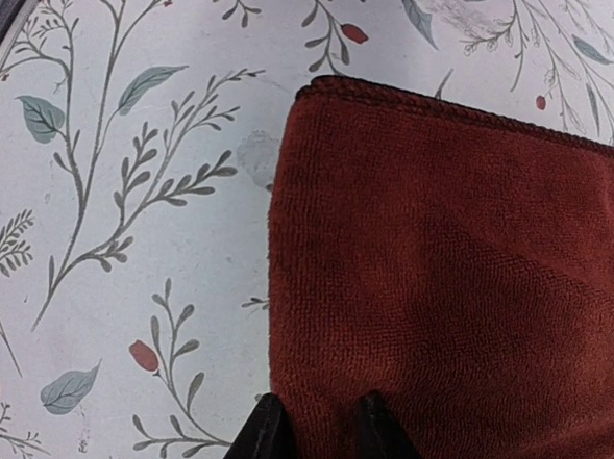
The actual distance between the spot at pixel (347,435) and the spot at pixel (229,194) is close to 7.4 cm.
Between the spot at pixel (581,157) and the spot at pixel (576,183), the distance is 1.3 cm.
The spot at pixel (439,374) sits 9.4 cm from the camera.
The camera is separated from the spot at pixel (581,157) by 11.0 cm.
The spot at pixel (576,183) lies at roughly 10.8 cm from the camera.
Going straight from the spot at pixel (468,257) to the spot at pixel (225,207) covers 7.5 cm.
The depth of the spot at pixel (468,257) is 10.1 cm.
